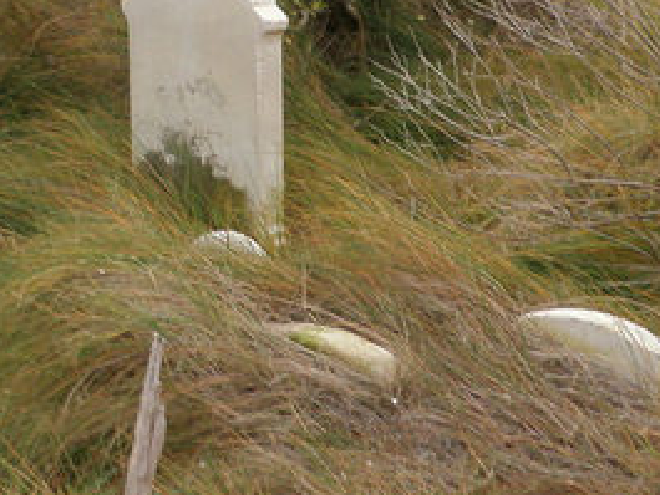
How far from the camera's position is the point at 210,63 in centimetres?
620

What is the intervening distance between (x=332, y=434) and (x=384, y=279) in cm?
83

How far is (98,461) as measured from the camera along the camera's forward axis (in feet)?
14.8

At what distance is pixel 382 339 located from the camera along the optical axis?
15.7ft

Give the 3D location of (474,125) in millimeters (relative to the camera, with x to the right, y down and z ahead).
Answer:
(554, -470, 6988)

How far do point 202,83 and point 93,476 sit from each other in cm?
210

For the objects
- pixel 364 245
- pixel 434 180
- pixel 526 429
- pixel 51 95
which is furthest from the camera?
pixel 51 95

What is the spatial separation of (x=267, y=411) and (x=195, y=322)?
0.42 m

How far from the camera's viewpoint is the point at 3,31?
26.1 feet

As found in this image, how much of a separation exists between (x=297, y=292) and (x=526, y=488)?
3.99 feet

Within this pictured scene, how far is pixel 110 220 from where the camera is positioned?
18.6 ft

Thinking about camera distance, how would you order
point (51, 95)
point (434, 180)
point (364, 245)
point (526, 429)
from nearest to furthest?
point (526, 429), point (364, 245), point (434, 180), point (51, 95)

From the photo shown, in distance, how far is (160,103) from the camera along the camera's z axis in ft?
20.9

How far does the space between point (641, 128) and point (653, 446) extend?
1992 mm

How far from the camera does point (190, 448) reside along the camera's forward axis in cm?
444

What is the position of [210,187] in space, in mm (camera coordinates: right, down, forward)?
(-417, -209, 6260)

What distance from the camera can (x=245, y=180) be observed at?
20.2ft

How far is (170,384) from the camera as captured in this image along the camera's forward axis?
14.9ft

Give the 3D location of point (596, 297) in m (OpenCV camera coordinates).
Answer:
(0.73, 0.14, 5.05)

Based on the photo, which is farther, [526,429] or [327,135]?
[327,135]

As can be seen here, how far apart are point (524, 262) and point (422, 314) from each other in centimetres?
68

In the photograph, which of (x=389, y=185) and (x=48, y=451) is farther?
(x=389, y=185)

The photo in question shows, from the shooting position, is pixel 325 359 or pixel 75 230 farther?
pixel 75 230
